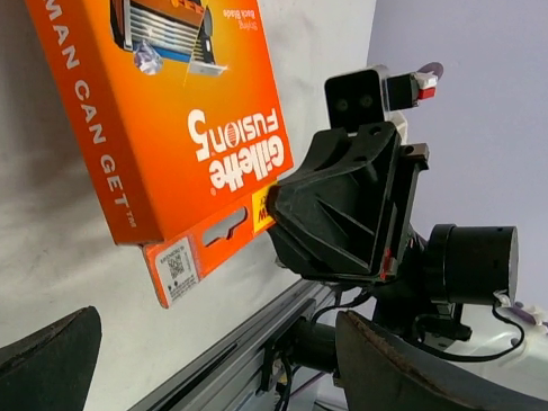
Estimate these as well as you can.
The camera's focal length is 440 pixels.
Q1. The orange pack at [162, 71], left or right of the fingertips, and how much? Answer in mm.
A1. 18 millimeters to the left

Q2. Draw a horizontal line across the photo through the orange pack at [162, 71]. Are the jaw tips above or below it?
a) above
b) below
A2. b

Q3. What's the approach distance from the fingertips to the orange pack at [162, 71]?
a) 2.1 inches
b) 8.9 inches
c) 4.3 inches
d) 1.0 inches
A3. a

